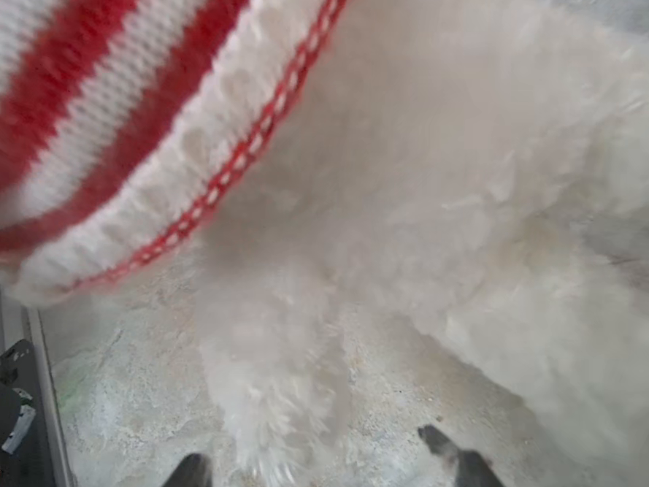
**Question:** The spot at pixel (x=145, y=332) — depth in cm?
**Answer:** 45.0 cm.

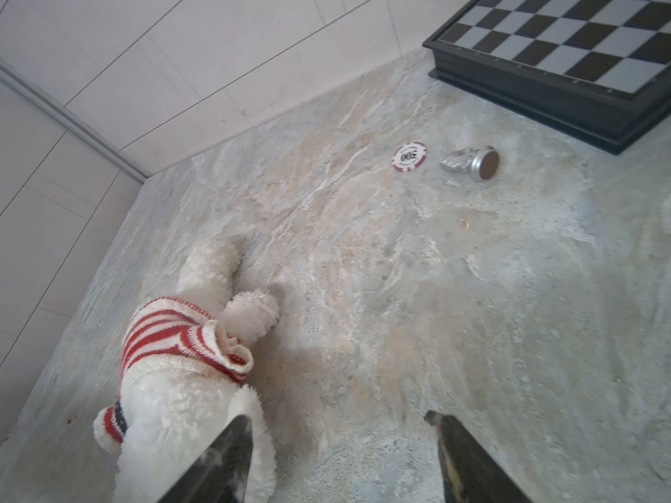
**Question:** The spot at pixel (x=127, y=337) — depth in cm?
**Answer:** 27.9 cm.

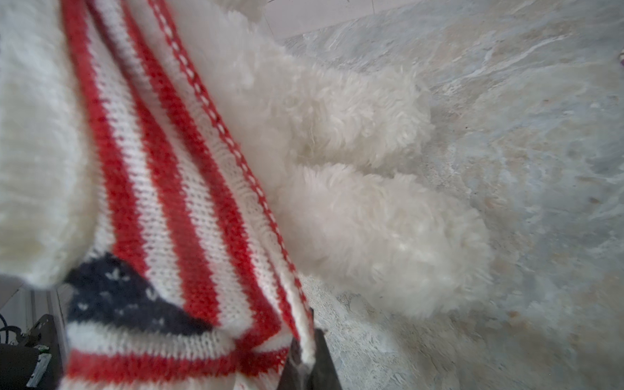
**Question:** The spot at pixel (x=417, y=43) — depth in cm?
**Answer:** 36.6 cm.

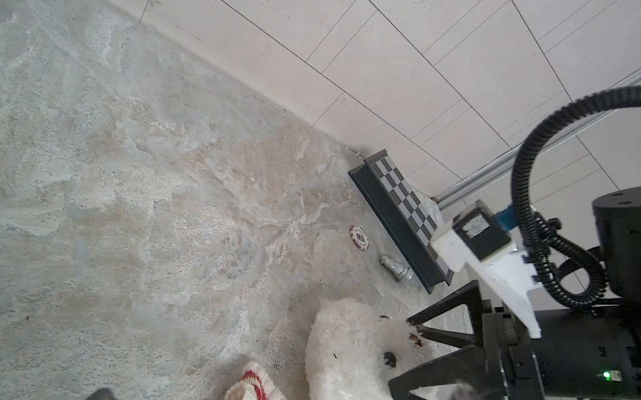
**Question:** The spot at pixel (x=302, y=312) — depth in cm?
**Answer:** 37.5 cm.

